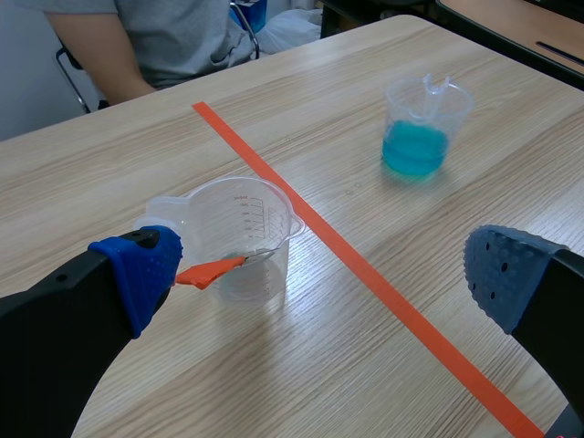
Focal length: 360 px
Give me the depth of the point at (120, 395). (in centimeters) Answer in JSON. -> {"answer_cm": 27}
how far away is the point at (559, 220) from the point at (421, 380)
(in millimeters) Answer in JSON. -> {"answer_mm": 265}
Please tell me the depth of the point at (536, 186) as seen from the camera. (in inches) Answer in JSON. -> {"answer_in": 17}
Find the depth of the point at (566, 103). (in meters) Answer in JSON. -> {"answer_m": 0.56}
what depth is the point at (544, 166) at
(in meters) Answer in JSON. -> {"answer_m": 0.46}
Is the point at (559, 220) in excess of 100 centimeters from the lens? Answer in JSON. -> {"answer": false}
